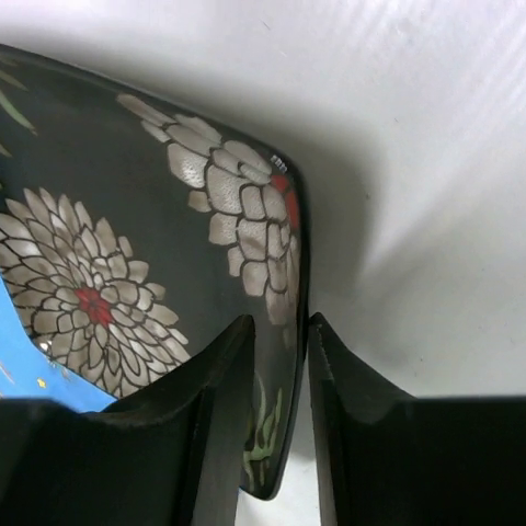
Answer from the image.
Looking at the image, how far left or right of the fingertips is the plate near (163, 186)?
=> Left: 4.3 centimetres.
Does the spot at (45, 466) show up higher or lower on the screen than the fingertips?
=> Lower.
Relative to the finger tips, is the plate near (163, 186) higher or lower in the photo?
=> Higher.
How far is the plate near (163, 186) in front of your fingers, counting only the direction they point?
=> About 4.3 centimetres.
